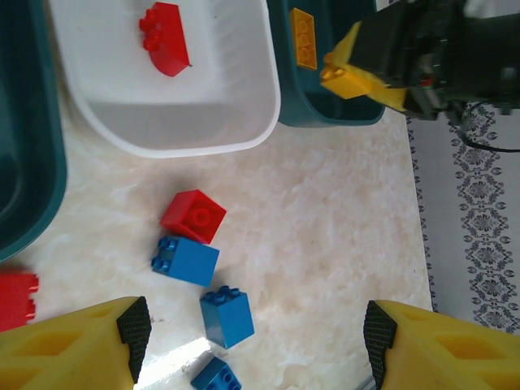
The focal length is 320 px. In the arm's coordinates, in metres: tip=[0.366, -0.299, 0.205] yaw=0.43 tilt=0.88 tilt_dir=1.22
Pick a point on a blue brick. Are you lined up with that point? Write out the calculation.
Blue brick: at (217, 377)
Spot straight below the gripper: (92, 266)
Offset right in the image ≈ 0.099 m
Offset up in the image ≈ -0.097 m
Image right, in the arm's axes = (cos(yaw), sin(yaw)) = (cos(0.43), sin(0.43)) = (0.909, 0.417)
Image up, in the arm's axes = (-sin(yaw), cos(yaw)) = (-0.417, 0.909)
Move = offset right × image right + offset up × image up = 0.099 × (0.909, 0.417) + (-0.097) × (-0.417, 0.909) = (0.130, -0.047) m
Goal = tip + move = (0.366, -0.299) + (0.130, -0.047) = (0.496, -0.346) m
Distance to move = √(0.130² + (-0.047)²) = 0.138 m
Lined up (within 0.02 m)? 0.138 ≥ 0.02, so no
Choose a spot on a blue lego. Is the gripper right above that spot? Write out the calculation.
Blue lego: at (226, 312)
Spot straight below the gripper: (92, 266)
Offset right in the image ≈ 0.098 m
Offset up in the image ≈ -0.041 m
Image right, in the arm's axes = (cos(yaw), sin(yaw)) = (cos(0.43), sin(0.43)) = (0.909, 0.417)
Image up, in the arm's axes = (-sin(yaw), cos(yaw)) = (-0.417, 0.909)
Move = offset right × image right + offset up × image up = 0.098 × (0.909, 0.417) + (-0.041) × (-0.417, 0.909) = (0.106, 0.004) m
Goal = tip + move = (0.366, -0.299) + (0.106, 0.004) = (0.472, -0.295) m
Distance to move = √(0.106² + 0.004²) = 0.106 m
Lined up (within 0.02 m)? 0.106 ≥ 0.02, so no
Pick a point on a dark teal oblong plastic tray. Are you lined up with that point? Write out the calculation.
Dark teal oblong plastic tray: at (33, 170)
Spot straight below the gripper: (92, 266)
Offset right in the image ≈ -0.043 m
Offset up in the image ≈ 0.065 m
Image right, in the arm's axes = (cos(yaw), sin(yaw)) = (cos(0.43), sin(0.43)) = (0.909, 0.417)
Image up, in the arm's axes = (-sin(yaw), cos(yaw)) = (-0.417, 0.909)
Move = offset right × image right + offset up × image up = -0.043 × (0.909, 0.417) + 0.065 × (-0.417, 0.909) = (-0.066, 0.041) m
Goal = tip + move = (0.366, -0.299) + (-0.066, 0.041) = (0.300, -0.258) m
Distance to move = √((-0.066)² + 0.041²) = 0.078 m
Lined up (within 0.02 m)? 0.078 ≥ 0.02, so no
